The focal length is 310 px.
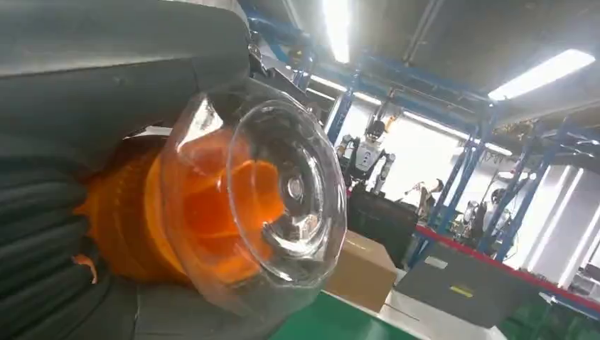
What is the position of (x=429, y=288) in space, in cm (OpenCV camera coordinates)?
(38.2, 35.1, 89.0)

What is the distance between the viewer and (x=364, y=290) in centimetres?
74.1

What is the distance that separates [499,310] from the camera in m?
0.866

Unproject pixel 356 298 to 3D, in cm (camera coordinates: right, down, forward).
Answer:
(13.9, 31.5, 74.2)

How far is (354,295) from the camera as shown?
29.24 inches

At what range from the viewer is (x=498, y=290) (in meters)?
0.841

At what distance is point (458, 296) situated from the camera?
0.876 meters

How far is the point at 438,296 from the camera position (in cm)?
89.3

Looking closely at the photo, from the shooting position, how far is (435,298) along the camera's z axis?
2.944ft

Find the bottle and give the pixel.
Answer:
(234,205)

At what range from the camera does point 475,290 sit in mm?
858
